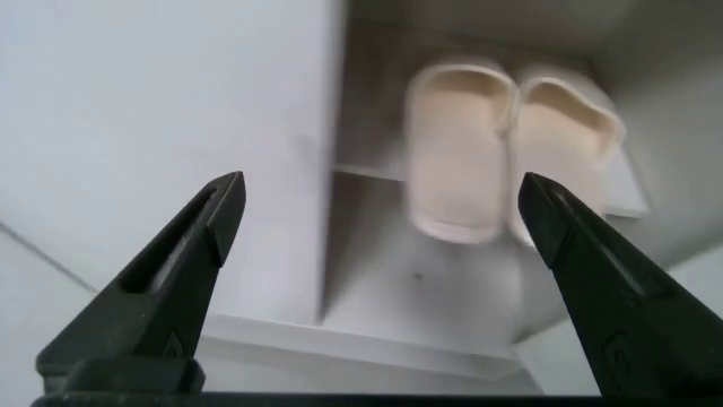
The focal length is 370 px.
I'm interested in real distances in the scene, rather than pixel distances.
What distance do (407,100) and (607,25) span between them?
0.24 meters

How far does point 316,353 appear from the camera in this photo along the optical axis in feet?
1.35

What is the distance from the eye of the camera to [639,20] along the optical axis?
36.3cm

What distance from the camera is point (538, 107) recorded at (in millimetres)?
330

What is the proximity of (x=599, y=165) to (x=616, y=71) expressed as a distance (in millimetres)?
140

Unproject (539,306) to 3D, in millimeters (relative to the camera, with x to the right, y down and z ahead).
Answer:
(211, 123, 436)

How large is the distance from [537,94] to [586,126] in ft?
0.17

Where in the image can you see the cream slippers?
(458, 147)

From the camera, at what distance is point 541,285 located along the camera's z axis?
0.45 meters

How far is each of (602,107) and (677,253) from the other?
0.418 ft

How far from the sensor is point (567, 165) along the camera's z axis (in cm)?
30.8

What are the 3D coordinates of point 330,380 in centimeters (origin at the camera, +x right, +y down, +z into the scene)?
(-3.3, 19.3, 40.1)

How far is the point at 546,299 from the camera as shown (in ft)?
1.41

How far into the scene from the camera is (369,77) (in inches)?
14.58

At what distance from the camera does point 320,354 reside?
410 mm
